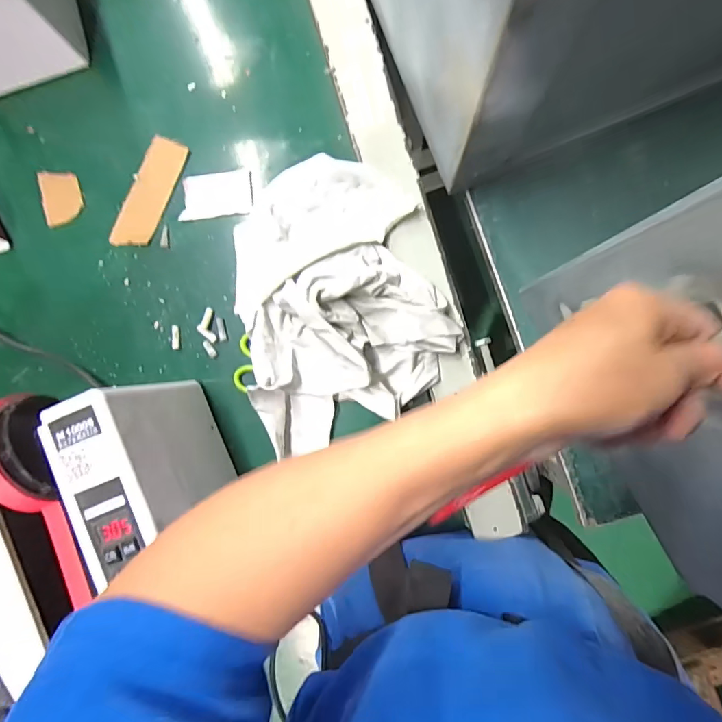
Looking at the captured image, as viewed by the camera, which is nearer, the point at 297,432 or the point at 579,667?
the point at 579,667

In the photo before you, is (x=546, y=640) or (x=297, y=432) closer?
(x=546, y=640)

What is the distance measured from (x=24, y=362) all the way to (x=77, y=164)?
0.686 ft

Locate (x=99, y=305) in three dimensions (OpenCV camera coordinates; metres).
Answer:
(-0.268, -0.057, 0.462)

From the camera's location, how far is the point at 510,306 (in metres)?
0.432

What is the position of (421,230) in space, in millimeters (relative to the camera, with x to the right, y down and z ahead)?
(57, -123, 423)

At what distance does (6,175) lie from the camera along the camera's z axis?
46.9 centimetres

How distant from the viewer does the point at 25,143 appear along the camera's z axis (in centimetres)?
46.7

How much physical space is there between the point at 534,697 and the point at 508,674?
1.7cm

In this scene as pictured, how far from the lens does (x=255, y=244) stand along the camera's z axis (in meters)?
0.410

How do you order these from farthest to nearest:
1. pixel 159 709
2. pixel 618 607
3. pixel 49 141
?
pixel 49 141
pixel 618 607
pixel 159 709

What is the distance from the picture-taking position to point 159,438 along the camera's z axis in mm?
427

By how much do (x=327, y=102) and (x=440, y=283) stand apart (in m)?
0.209

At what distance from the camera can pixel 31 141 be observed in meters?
0.465

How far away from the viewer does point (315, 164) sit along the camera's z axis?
1.368ft

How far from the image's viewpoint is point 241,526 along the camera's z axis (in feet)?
0.588

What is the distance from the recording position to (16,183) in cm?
46.6

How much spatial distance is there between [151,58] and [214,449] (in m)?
0.397

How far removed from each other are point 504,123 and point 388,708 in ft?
1.185

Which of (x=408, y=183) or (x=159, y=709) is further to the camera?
(x=408, y=183)

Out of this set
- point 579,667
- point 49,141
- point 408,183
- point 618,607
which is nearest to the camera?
point 579,667

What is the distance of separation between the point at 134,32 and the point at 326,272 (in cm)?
33.5

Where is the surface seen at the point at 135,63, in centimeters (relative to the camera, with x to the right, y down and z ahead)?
(-22.8, -30.1, 45.6)
